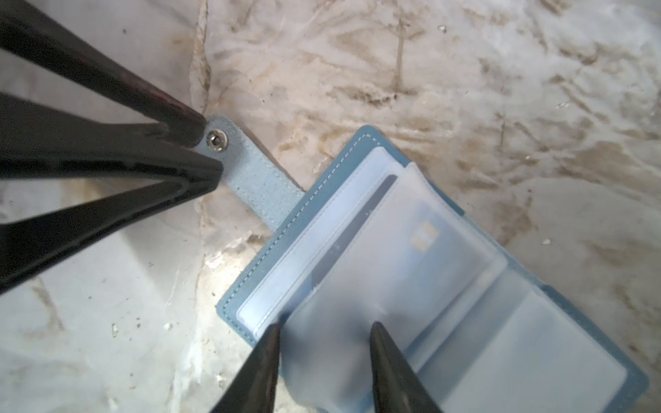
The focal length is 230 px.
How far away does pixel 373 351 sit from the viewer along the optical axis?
0.289ft

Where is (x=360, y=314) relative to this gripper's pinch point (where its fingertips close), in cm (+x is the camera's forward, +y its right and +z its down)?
(0.1, 1.6, -0.8)

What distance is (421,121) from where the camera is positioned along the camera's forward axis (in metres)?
0.107

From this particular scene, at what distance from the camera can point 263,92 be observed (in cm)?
11.0

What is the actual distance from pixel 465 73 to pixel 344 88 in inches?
2.23

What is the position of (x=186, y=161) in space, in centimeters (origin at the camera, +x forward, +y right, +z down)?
(7.8, -4.7, -1.3)

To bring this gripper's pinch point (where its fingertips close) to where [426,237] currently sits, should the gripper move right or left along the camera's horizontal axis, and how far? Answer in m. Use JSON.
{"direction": "right", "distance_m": 0.042}

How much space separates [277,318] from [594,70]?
0.579 feet

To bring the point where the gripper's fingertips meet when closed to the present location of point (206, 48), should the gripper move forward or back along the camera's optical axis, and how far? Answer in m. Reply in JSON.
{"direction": "forward", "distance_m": 0.018}

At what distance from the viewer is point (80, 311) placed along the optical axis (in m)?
0.109

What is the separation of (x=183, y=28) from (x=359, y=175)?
0.359 feet

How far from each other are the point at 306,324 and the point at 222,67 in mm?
117

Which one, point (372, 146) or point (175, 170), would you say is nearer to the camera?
point (175, 170)

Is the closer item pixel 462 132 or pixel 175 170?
pixel 175 170

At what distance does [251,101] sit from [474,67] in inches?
4.16

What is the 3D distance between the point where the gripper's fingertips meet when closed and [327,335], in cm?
0.2

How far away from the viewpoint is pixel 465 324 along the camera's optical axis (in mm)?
94

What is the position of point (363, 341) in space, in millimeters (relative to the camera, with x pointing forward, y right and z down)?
(94, 16, 53)

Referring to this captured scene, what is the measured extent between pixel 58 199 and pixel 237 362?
112mm

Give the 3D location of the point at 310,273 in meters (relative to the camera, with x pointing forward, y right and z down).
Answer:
(0.098, -0.006, 0.028)

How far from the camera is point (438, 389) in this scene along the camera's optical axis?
0.094 m

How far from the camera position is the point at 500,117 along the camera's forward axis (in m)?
0.106

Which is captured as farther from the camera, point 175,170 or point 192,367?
point 192,367

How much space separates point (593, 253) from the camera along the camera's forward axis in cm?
10.3

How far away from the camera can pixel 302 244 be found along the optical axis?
0.329ft
